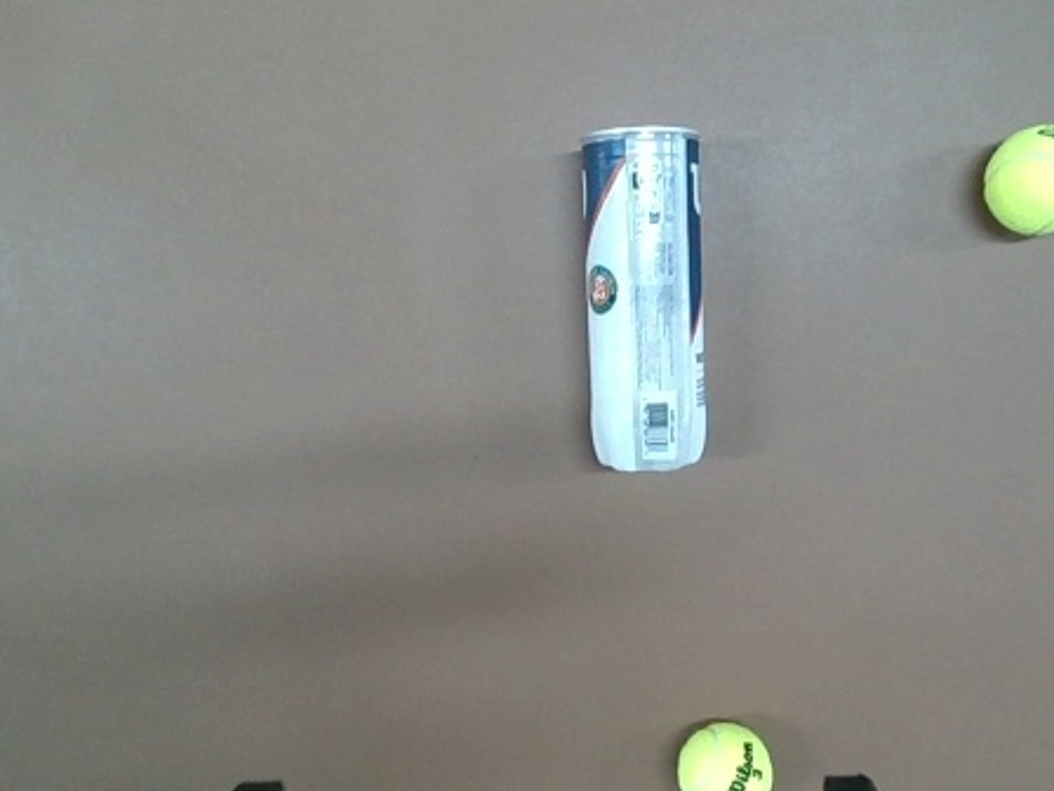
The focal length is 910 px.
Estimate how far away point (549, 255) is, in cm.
62.0
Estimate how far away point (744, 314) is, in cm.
62.6
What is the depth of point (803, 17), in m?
0.584
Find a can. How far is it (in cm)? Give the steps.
Pixel: (641, 173)
Edges: (639, 127), (649, 468)
Size in the image = sqrt((649 - 639)^2 + (468 - 127)^2) = 341 px
Physical size ≈ 20.8 cm
Depth = focal length * physical size / size in the image = 910 * 20.8 / 341 = 55.5 cm
